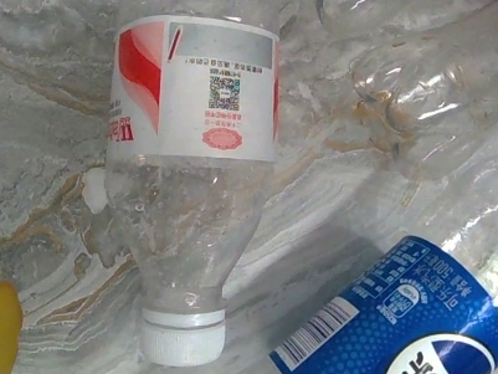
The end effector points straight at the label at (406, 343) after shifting 0.053 m to the right and 0.071 m down.
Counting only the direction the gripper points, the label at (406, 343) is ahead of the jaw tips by 0.052 m.
